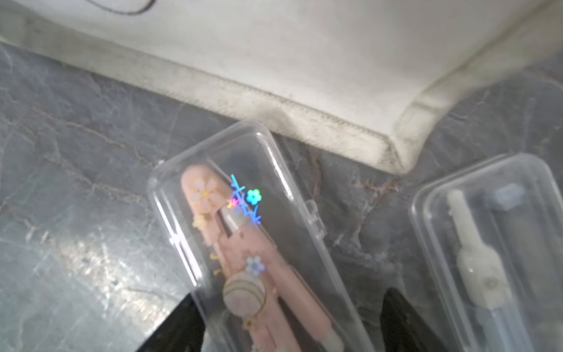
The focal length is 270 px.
which one is more distant the spot at (x=196, y=291) or the spot at (x=297, y=34)
spot at (x=196, y=291)
Is the spot at (x=380, y=213) more than 2 inches from where the picture was taken? Reply YES or NO.
YES.
does the spot at (x=222, y=265) exceed 8 inches in distance from the camera
Reply YES or NO.
NO.
dist the spot at (x=222, y=265) to the spot at (x=380, y=213)? In inches, please. Leave out the unit.
2.4
What is the direct line distance between the spot at (x=297, y=34) and the spot at (x=196, y=291)? In inches, please. Leave out the unit.
3.4
Can you measure the spot at (x=163, y=56) to the spot at (x=269, y=226)? In inches, please. Leave out the unit.
2.8
What is the distance between the camera and the spot at (x=462, y=130)? In inches, please. Leave out the unit.
4.0
